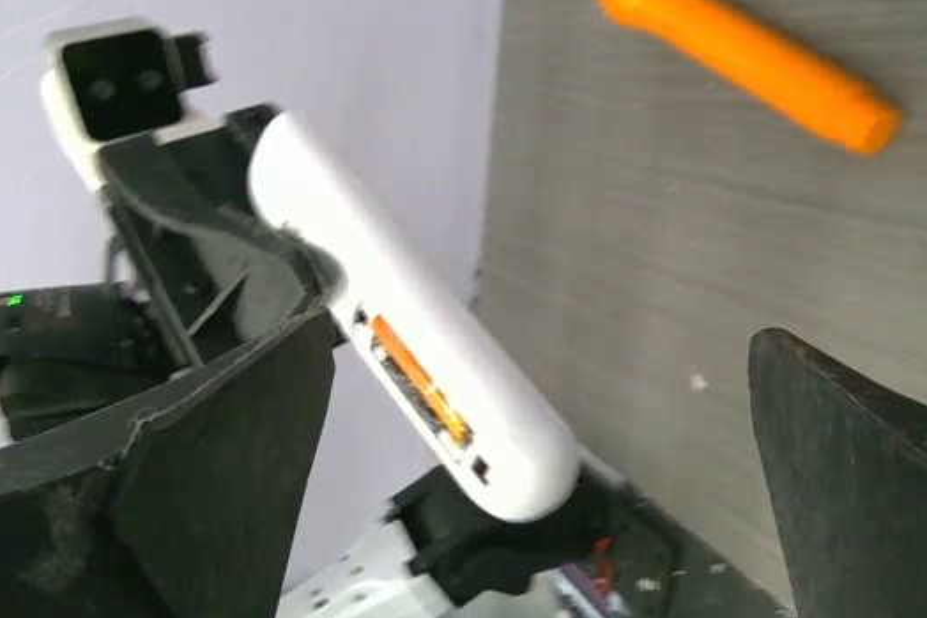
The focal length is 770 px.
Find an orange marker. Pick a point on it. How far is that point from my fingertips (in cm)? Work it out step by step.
Where the fingertips would meet: at (537, 340), depth ≈ 14.9 cm
Orange marker: at (655, 2), depth ≈ 46.0 cm
Ahead = object depth - fingertip depth = 46.0 - 14.9 = 31.1 cm
Right of the fingertips ≈ 6.5 cm
Down from the fingertips ≈ -16.8 cm
Distance = √(ahead² + right² + down²) = √(31.1² + 6.5² + (-16.8)²) = 35.9 cm
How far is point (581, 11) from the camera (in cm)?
59.6
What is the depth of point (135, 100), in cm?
30.7
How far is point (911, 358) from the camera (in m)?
0.367
